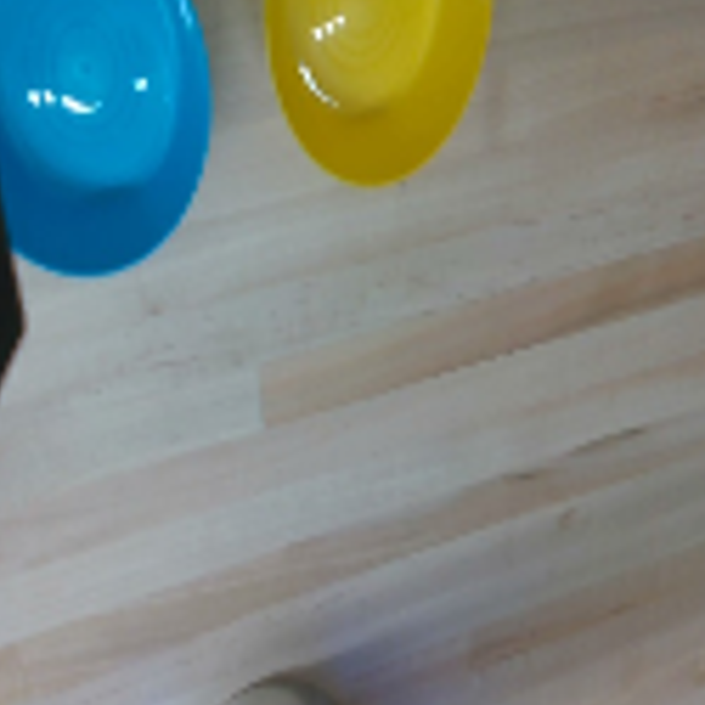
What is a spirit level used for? It shows whether a surface is perfectly horizontal or vertical.
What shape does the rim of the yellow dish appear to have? Rounded, like an oval
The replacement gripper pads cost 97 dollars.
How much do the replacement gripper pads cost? 97 dollars
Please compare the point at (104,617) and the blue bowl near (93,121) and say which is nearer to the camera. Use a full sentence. Measured from the camera, the closer of the point at (104,617) and the blue bowl near (93,121) is the blue bowl near (93,121).
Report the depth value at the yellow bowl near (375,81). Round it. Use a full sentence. The depth at the yellow bowl near (375,81) is 40 cm.
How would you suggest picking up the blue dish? Grip it gently by the rim and keep it level as you lift.
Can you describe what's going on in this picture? A blue dish and a yellow dish sit near the top of a pale wooden surface, both partly cut off by the edge of the photo. Most of the surface is bare, with long strips of wood grain running diagonally. A dark object peeks in at the left and a greyish rounded shape shows at the bottom.
